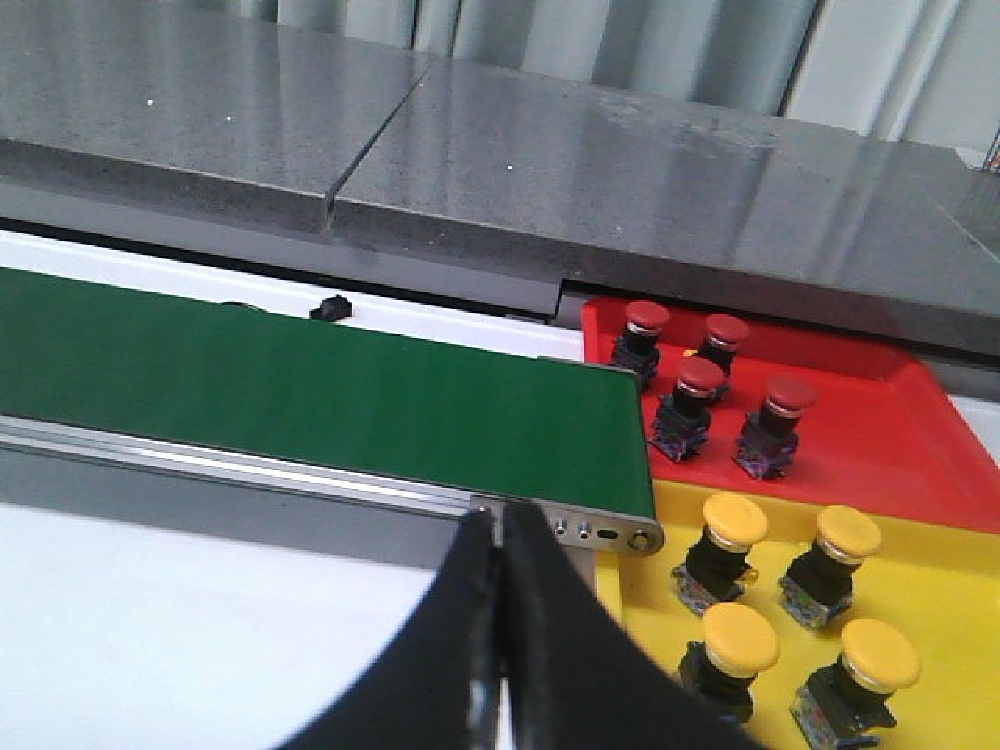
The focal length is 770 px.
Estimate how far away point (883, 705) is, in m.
0.397
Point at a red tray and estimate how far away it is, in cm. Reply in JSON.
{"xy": [886, 449], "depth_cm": 65.9}
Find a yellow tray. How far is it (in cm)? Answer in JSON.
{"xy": [932, 582], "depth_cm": 53.4}
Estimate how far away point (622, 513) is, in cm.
44.8
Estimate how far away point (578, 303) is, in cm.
74.3
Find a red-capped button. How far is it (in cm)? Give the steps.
Location: (644, 313)
Opposite edges: (625, 306), (666, 323)
Apparent size = sqrt((666 - 625)**2 + (323 - 306)**2) = 44 px
Actual size ~ 3.6 cm
Depth = focal length * actual size / apparent size = 770 * 3.6 / 44 = 63.0 cm
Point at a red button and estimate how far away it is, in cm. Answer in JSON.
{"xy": [789, 394], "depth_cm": 56.5}
